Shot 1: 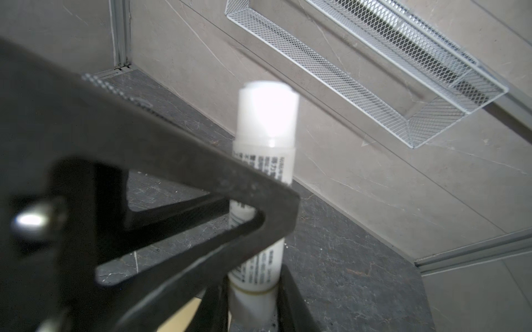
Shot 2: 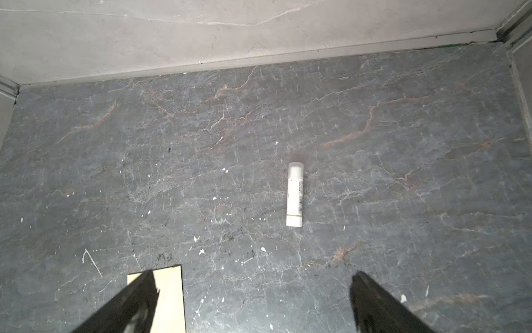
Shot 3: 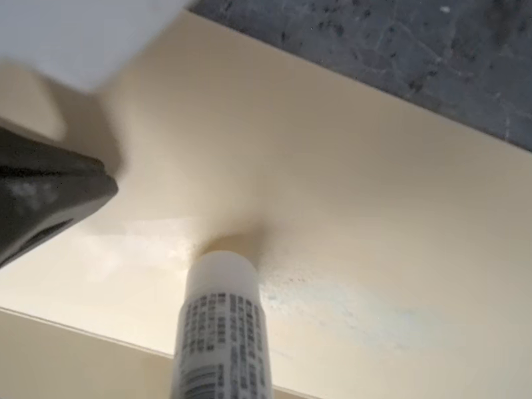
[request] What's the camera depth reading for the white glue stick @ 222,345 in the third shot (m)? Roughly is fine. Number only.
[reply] 0.11
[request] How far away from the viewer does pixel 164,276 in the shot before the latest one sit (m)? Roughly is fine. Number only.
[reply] 0.34
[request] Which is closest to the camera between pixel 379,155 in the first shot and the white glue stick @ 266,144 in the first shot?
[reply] white glue stick @ 266,144 in the first shot
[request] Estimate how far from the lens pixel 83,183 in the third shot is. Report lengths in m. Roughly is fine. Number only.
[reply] 0.11
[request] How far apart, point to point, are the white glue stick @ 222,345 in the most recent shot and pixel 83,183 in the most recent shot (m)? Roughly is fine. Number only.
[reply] 0.05
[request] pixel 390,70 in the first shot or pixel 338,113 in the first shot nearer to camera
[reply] pixel 390,70 in the first shot
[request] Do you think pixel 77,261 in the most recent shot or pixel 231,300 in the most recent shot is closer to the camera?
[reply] pixel 231,300 in the most recent shot
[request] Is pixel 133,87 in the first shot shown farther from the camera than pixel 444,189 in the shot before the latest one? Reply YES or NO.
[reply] YES
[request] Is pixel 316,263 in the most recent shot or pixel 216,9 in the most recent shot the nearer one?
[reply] pixel 216,9 in the most recent shot
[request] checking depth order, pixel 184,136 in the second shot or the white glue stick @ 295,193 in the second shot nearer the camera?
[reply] white glue stick @ 295,193 in the second shot
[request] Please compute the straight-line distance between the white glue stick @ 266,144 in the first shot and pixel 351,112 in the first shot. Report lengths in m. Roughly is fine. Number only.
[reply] 0.48
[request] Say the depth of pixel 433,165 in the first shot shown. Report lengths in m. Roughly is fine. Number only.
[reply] 0.47
